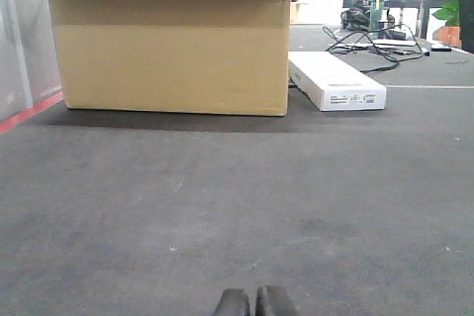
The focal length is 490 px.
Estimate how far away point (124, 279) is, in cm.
44.2
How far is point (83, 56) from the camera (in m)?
0.96
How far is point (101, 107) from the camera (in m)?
1.01
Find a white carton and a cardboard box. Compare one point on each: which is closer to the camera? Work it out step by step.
White carton: pixel (336, 81), depth ≈ 109.5 cm
Cardboard box: pixel (171, 46), depth ≈ 94.2 cm
Compare the depths: 94.2 < 109.5
Closer to the camera: cardboard box
